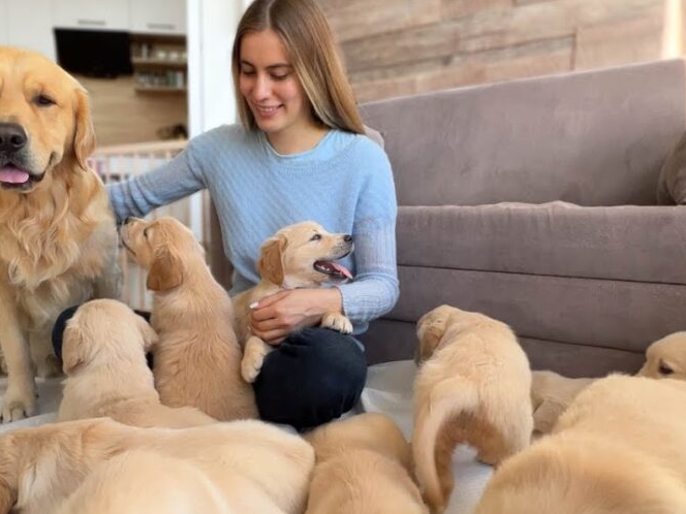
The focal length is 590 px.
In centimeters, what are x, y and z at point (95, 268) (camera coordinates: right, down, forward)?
(-69, 3, 163)

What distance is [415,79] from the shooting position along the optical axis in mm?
3468

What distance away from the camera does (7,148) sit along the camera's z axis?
4.69 ft

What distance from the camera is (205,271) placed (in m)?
1.49

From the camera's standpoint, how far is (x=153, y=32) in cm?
632

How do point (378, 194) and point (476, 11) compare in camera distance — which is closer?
point (378, 194)

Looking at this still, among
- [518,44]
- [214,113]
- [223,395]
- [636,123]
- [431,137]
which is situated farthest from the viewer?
[214,113]

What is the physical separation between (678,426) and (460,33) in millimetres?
2789

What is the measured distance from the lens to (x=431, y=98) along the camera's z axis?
2.65 m

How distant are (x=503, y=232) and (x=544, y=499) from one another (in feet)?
3.55

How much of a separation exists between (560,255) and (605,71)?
1124 mm

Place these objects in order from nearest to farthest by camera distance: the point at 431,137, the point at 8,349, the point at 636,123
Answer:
the point at 8,349 → the point at 636,123 → the point at 431,137

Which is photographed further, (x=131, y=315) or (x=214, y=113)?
(x=214, y=113)

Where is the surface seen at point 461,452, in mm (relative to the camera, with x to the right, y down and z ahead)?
(270, 448, 1341)

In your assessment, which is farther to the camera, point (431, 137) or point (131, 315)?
point (431, 137)

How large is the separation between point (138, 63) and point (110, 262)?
547 centimetres

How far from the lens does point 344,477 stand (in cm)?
96

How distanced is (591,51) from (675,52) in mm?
356

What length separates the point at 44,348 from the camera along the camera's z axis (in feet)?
5.86

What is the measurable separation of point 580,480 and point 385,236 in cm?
101

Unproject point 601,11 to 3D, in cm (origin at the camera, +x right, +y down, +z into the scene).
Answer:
(121, -115, 276)

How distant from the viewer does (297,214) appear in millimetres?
1636

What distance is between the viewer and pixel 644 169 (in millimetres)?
2083
